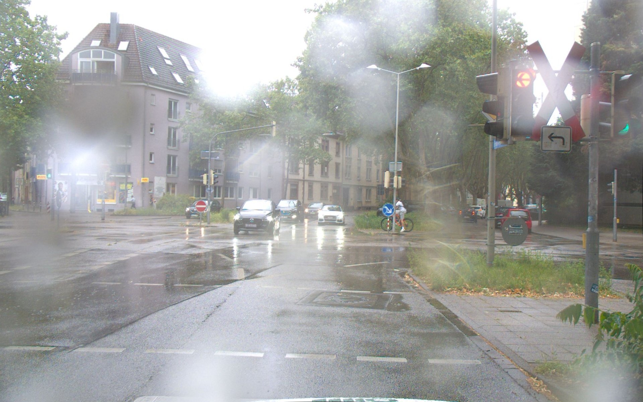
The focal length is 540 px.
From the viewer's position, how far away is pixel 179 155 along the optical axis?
186 feet

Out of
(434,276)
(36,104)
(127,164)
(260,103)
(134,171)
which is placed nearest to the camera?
(434,276)

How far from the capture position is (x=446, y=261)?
11.1 m

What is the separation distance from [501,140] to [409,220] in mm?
23047

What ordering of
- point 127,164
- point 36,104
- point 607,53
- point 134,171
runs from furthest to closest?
point 134,171 > point 127,164 > point 36,104 > point 607,53

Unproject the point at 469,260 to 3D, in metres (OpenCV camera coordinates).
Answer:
(3.07, 1.28, 11.66)

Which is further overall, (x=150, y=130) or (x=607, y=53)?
(x=150, y=130)

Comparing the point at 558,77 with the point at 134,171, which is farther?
the point at 134,171

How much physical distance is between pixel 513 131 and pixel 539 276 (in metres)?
4.07

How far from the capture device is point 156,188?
2135 inches

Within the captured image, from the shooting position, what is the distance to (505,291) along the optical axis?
361 inches

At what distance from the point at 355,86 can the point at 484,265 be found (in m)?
26.2

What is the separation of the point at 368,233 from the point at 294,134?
37122 mm

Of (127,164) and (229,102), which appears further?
(229,102)

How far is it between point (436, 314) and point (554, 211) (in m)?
41.5

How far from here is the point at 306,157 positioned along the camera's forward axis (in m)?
63.8

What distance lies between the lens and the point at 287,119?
63.6m

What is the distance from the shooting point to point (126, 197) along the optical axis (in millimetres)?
44953

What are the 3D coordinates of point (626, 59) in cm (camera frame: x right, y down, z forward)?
(370, -162, 668)

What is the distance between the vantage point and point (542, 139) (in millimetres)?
6975

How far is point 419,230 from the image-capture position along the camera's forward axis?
30751mm

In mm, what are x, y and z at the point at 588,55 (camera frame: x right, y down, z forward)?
(3376, -1756, 6983)

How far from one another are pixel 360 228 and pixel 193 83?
29.8 m
